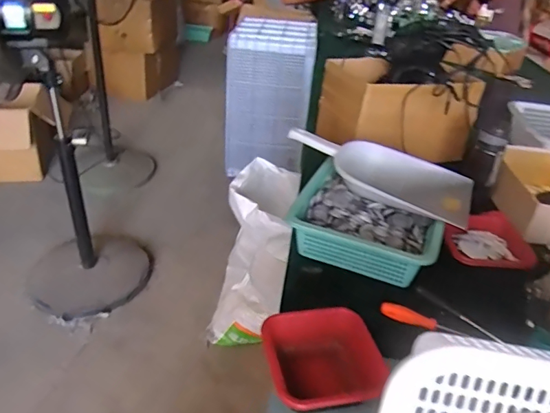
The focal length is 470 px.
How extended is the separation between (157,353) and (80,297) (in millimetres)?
362

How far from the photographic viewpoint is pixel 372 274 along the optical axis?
849 mm

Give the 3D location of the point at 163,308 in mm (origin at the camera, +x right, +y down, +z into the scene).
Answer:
(-392, 358, 1641)

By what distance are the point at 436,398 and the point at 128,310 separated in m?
1.365

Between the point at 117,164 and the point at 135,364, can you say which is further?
the point at 117,164

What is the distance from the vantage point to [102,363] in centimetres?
143.6

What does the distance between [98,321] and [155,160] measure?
119.0 centimetres

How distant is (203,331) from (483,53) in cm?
116.2

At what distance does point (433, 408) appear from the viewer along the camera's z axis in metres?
0.455

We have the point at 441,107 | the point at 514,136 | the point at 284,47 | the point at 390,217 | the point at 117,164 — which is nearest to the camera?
the point at 390,217

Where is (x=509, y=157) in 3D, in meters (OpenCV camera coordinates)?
(0.607, -0.126, 1.212)

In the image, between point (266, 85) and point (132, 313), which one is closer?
point (132, 313)

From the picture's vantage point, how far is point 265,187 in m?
1.441

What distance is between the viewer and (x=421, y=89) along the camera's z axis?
113.5cm

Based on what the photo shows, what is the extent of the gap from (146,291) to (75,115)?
4.351 feet

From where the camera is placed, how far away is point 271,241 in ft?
4.038

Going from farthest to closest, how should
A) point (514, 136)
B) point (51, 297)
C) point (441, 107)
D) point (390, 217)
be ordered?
1. point (51, 297)
2. point (514, 136)
3. point (441, 107)
4. point (390, 217)

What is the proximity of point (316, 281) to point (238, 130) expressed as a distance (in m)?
1.531

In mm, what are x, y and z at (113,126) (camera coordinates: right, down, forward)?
(-954, -474, 2764)

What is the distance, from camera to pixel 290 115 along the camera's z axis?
227.7 centimetres

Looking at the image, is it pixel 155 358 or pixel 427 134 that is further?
pixel 155 358

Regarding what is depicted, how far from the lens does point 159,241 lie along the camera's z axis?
6.849 feet

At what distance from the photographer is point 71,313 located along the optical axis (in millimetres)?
1578
